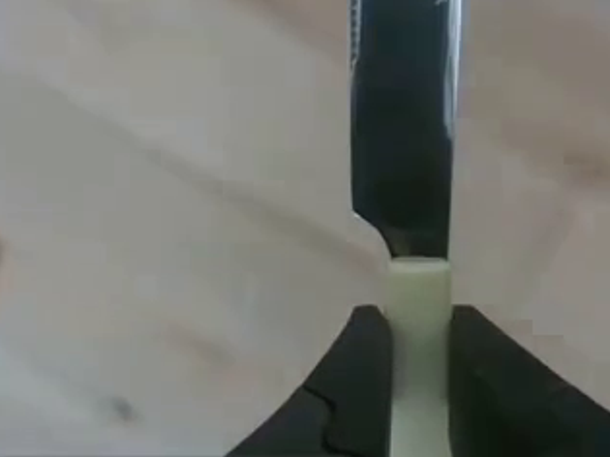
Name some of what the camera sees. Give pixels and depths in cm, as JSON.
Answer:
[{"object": "blade", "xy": [401, 64], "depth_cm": 8.7}]

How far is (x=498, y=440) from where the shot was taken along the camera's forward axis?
6.5 centimetres

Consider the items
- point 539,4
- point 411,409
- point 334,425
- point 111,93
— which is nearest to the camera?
point 334,425

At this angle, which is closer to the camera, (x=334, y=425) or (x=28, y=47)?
(x=334, y=425)

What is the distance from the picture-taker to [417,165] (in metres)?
0.090

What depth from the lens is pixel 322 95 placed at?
15.7 centimetres

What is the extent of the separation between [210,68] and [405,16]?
84 mm

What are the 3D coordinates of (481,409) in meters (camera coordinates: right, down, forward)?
(0.020, 0.021, 0.071)

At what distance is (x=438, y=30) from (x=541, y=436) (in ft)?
0.178

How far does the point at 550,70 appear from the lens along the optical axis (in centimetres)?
14.7

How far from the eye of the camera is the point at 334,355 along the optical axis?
0.084m

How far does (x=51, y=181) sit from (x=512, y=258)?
0.124m

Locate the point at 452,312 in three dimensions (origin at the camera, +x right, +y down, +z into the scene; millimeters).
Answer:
(23, 13, 98)

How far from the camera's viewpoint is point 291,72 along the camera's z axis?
15.7 centimetres

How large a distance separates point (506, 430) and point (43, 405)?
164 millimetres

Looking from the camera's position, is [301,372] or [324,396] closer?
[324,396]

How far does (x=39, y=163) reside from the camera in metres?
0.173

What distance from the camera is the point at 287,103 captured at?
15.9 cm
